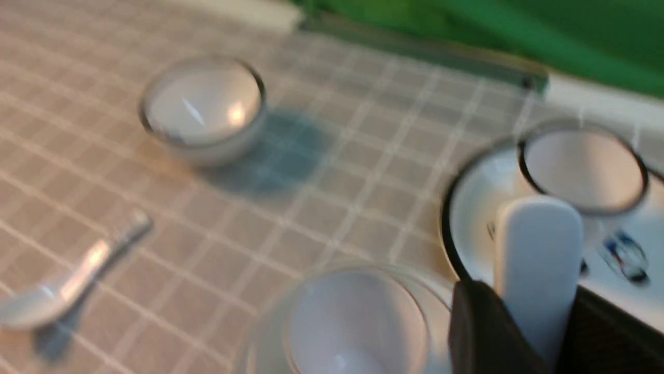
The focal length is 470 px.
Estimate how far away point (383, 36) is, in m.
0.55
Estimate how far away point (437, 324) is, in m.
0.28
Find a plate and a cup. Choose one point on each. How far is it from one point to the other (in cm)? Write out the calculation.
Plate: at (623, 261), depth ≈ 34.6 cm
Cup: at (582, 168), depth ≈ 32.0 cm
Difference across the image ≈ 8.0 cm
Depth difference = 34.6 - 32.0 = 2.6 cm
Total distance = √(difference across the image² + depth difference²) = √(8.0² + 2.6²) = 8.4 cm
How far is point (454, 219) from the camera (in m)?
0.36
